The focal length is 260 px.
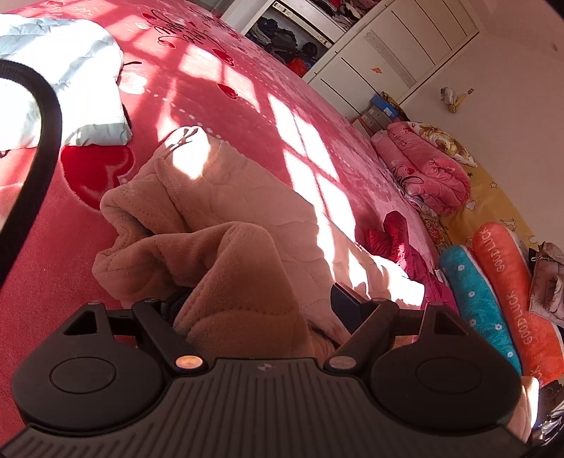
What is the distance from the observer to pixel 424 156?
3.818ft

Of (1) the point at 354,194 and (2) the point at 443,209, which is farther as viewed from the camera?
(2) the point at 443,209

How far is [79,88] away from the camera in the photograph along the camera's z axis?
0.589ft

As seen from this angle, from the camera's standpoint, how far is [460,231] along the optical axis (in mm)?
1220

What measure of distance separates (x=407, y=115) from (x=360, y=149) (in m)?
1.57

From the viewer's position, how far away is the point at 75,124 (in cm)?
17.9

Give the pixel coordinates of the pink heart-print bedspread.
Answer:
(219, 92)

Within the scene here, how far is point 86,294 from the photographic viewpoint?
0.473ft

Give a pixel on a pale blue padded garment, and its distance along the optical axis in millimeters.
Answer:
(71, 81), 171 millimeters

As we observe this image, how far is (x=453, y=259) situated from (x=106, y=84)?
107.8cm

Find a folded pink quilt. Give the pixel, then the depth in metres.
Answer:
(423, 169), 1.142 metres

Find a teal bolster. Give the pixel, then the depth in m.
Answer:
[479, 303], 0.629 m

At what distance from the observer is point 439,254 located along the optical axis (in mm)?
1028

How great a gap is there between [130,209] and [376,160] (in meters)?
1.31

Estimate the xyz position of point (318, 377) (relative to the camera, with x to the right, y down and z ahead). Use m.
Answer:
(0.012, 0.038, 0.057)

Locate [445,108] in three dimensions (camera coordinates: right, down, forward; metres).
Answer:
(1.553, -1.051, 1.745)

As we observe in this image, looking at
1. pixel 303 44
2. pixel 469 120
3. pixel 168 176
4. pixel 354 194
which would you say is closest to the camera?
pixel 168 176

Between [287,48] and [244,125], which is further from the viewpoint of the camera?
[287,48]

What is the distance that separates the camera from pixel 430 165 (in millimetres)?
1112

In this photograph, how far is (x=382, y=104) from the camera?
2.02 m

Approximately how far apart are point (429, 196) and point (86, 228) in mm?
1424
